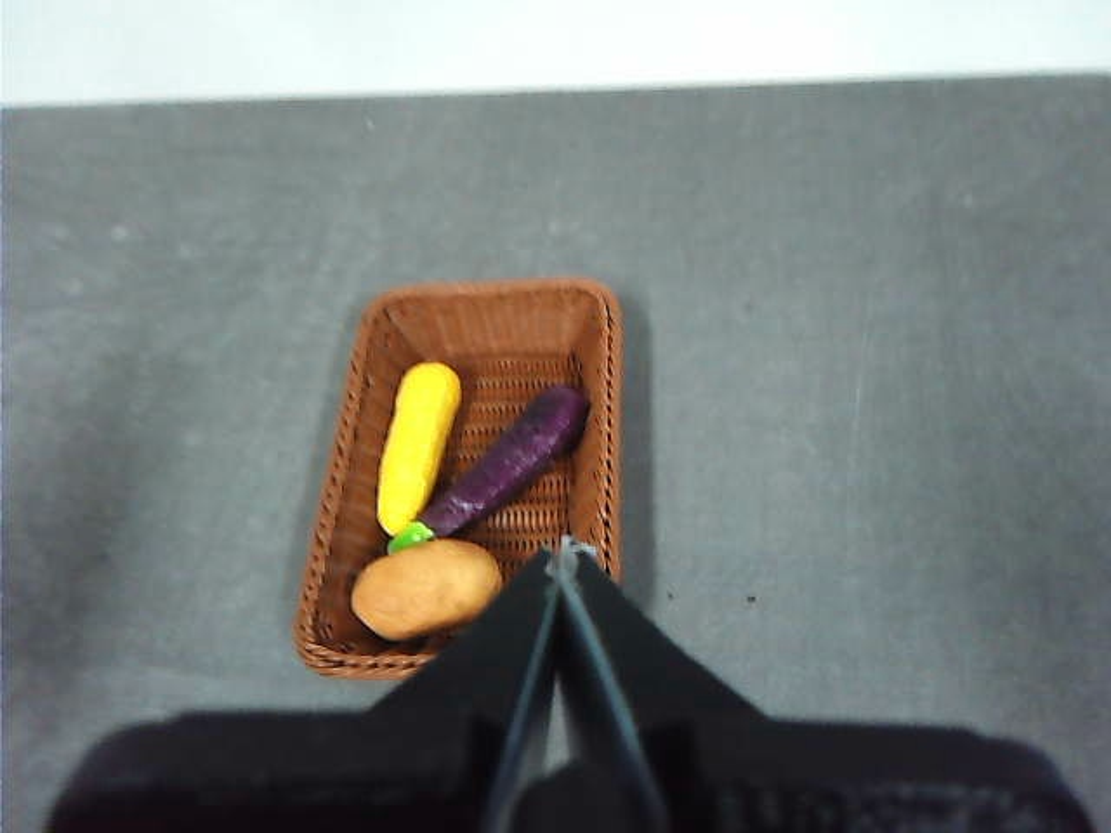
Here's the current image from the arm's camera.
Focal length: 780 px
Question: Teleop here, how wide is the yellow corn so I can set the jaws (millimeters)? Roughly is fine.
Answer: I'd put it at 41 millimetres.

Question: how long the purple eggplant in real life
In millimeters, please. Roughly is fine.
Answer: Around 135 millimetres, longest side.

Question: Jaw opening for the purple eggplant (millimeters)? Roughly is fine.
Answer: It measures about 34 millimetres.

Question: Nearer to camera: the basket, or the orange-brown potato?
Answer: the orange-brown potato

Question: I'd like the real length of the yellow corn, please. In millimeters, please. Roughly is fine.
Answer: Probably 127 millimetres.

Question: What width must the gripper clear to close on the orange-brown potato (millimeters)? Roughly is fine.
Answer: It measures about 54 millimetres.

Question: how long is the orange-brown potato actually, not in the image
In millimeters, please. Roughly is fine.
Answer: It's 90 millimetres long.

